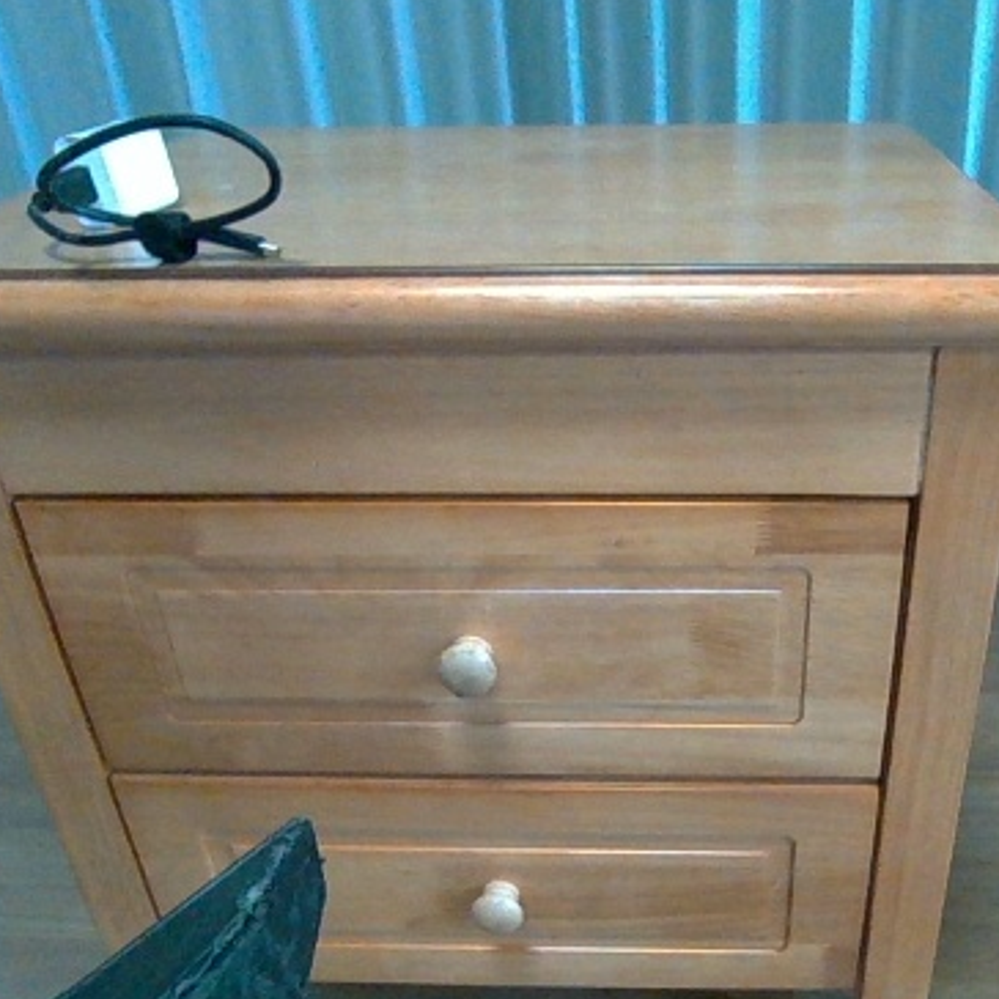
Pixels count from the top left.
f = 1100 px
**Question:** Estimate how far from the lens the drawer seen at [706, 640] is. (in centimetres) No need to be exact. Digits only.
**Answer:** 47

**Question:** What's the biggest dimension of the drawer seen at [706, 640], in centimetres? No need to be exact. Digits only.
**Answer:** 36

